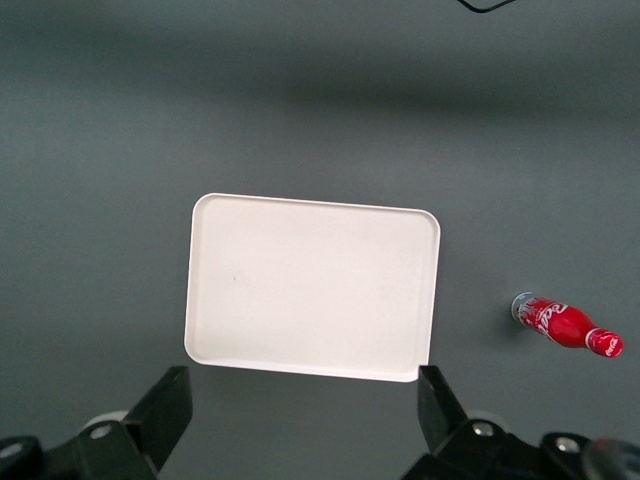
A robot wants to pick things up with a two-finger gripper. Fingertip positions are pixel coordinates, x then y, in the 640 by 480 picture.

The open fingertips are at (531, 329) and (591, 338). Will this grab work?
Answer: No

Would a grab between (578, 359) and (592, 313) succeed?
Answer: Yes

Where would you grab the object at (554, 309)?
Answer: [[583, 359], [594, 315]]

